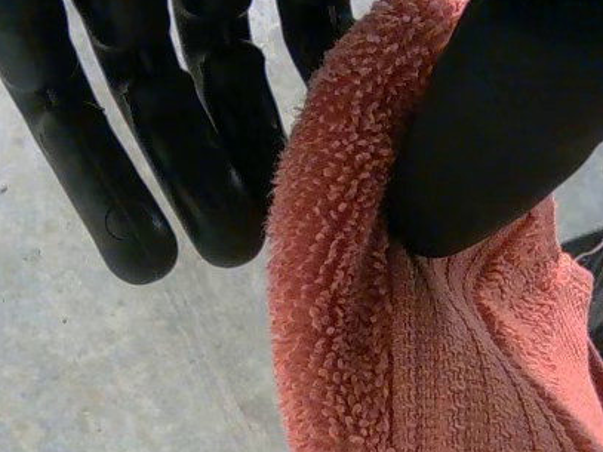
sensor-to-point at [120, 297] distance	72 cm
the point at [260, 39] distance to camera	85 cm
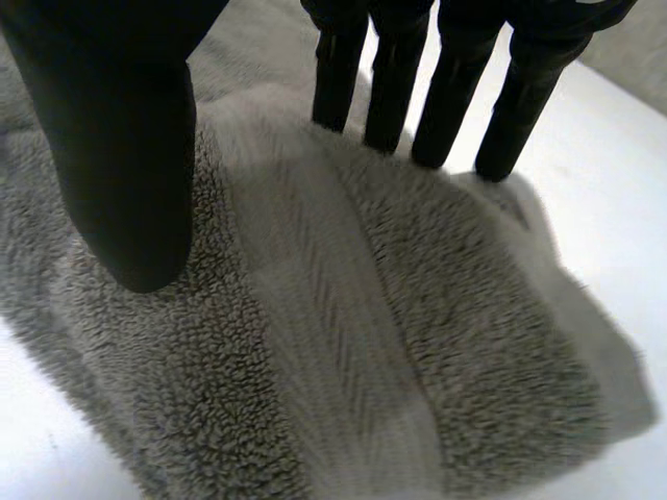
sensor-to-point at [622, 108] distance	49 cm
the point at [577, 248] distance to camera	26 cm
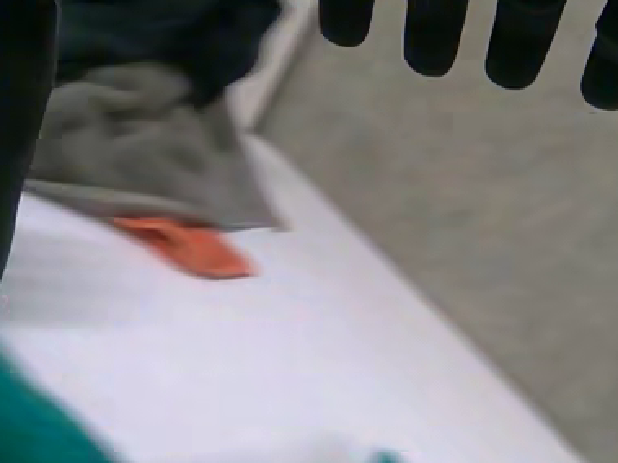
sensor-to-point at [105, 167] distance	47 cm
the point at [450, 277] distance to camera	71 cm
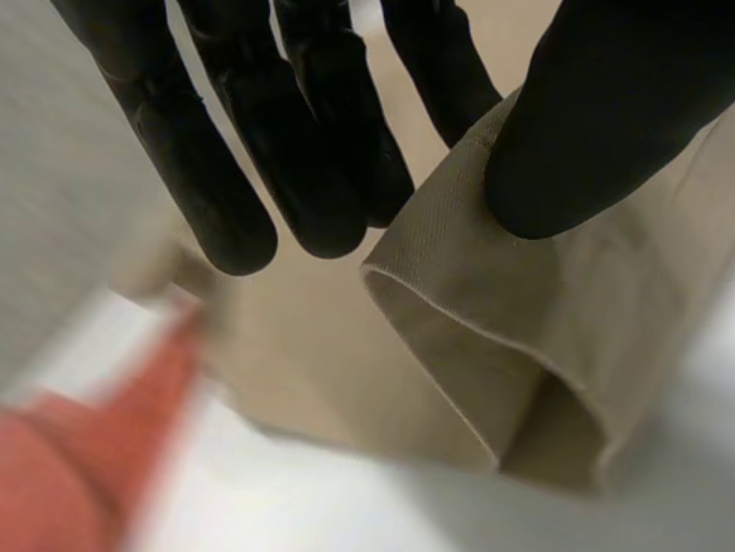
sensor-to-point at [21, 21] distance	59 cm
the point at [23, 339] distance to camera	65 cm
